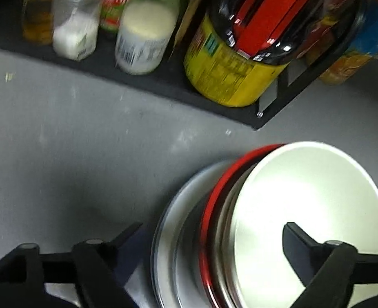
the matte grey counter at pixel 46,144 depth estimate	26.7 cm
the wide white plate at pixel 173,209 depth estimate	24.8 cm
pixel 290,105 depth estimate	38.1 cm
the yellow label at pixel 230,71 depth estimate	26.6 cm
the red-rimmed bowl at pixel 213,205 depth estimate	18.7 cm
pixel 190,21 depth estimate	29.2 cm
